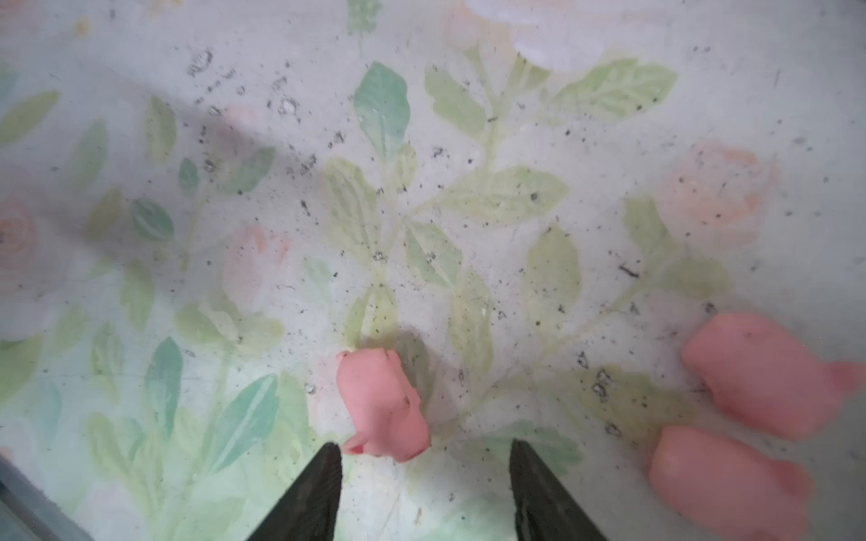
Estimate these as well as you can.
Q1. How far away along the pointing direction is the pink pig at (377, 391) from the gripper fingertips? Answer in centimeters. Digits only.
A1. 2.6

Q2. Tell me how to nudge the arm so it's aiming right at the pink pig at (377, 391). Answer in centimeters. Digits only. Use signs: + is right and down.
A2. -1.7, -0.1

